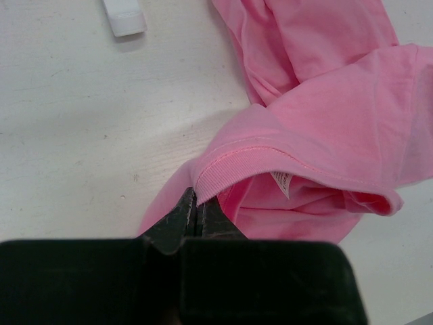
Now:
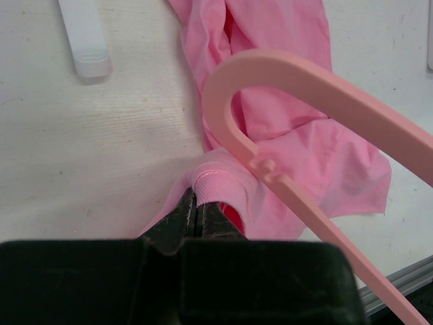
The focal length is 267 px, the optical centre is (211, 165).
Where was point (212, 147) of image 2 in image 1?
[259, 96]
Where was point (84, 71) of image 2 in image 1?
[121, 31]
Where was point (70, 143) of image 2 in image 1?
[112, 106]
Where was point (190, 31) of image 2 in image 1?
out of view
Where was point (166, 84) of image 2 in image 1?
[202, 43]
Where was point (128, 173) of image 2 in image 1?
[173, 133]
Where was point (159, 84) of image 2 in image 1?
[195, 44]
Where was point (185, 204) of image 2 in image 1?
on the gripper
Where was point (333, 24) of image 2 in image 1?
out of view
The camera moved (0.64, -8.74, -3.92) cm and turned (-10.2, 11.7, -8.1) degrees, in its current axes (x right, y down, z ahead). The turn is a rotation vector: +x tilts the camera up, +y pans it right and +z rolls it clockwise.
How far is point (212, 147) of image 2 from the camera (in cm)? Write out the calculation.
In image 1: (259, 96)
Lens distortion: small
Without the rotation = (259, 96) rotated by (10.2, -11.7, 8.1) degrees = (218, 48)
Parallax in y = 48 - 147 = -99 px
Pixels from centre = 48 - 165 = -117 px
Depth = (focal length × move down - pixels from centre × move ahead) / parallax = (267 × (-8.74) - (-117) × (-3.92)) / (-99) = (-2333.58 - 458.64) / (-99) = -2792.22 / (-99) = 28.2 cm
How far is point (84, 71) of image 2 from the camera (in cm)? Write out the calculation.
In image 1: (121, 31)
Lens distortion: small
Without the rotation = (121, 31) rotated by (10.2, -11.7, 8.1) degrees = (67, -72)
Parallax in y = -72 - 71 = -143 px
Pixels from centre = -72 - 165 = -237 px
Depth = (focal length × move down - pixels from centre × move ahead) / parallax = (267 × (-8.74) - (-237) × (-3.92)) / (-143) = (-2333.58 - 929.04) / (-143) = -3262.62 / (-143) = 22.8 cm
